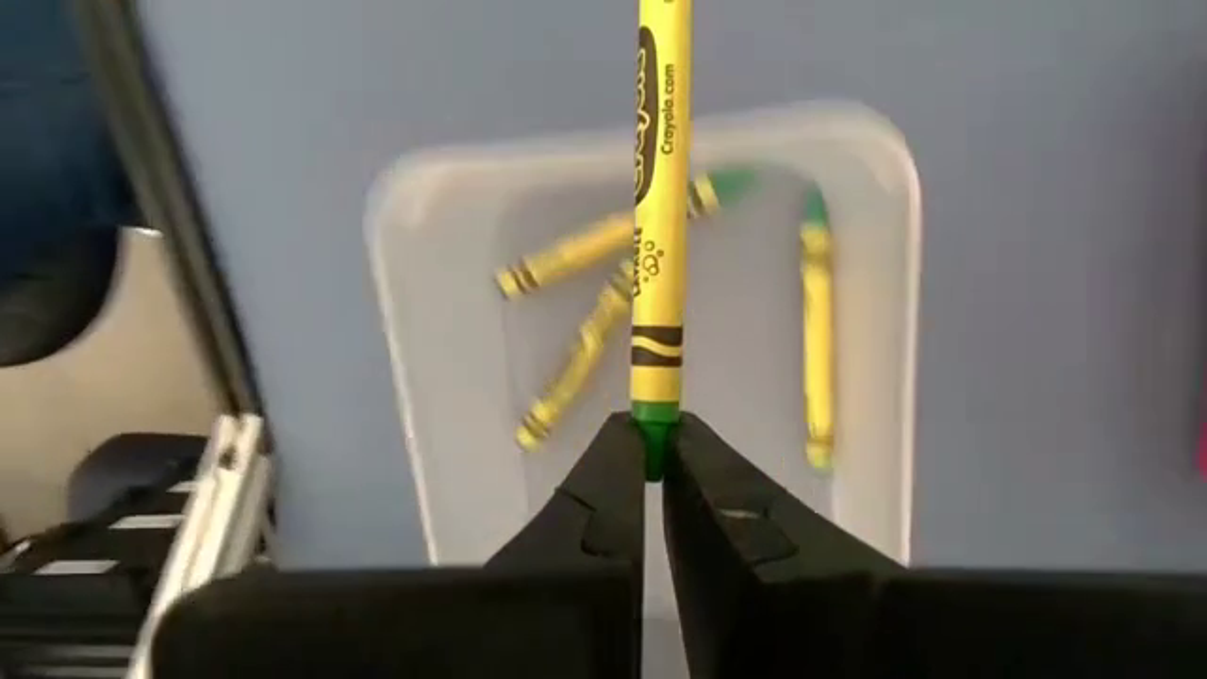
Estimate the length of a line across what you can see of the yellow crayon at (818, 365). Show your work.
Physical size: about 9.0 cm
Opposite edges: (816, 189), (820, 468)
Apparent size = sqrt((820 - 816)^2 + (468 - 189)^2) = 279 px
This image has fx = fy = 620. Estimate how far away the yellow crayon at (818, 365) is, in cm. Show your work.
Distance = focal length * physical size / apparent size = 620 * 9.0 / 279 = 20.0 cm
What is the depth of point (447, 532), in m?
0.254
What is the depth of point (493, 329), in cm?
22.4
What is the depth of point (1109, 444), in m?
0.194
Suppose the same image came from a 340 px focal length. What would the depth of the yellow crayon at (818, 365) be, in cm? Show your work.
Distance = focal length * physical size / apparent size = 340 * 9.0 / 279 = 11.0 cm
